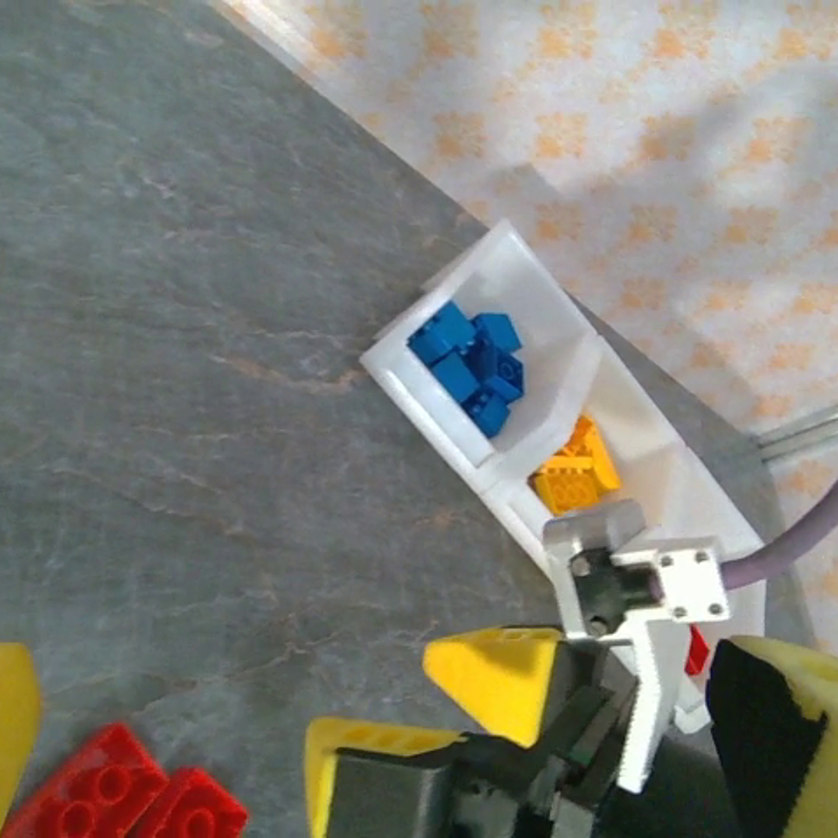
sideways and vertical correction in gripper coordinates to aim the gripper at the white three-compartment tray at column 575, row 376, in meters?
0.148 meters to the right, 0.115 meters down
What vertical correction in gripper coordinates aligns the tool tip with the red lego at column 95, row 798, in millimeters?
162 millimeters down
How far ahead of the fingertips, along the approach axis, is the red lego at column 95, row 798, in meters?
0.094 meters
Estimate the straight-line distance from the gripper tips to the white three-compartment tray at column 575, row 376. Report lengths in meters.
0.435 meters
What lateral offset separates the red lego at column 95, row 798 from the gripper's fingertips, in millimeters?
100 millimeters to the left
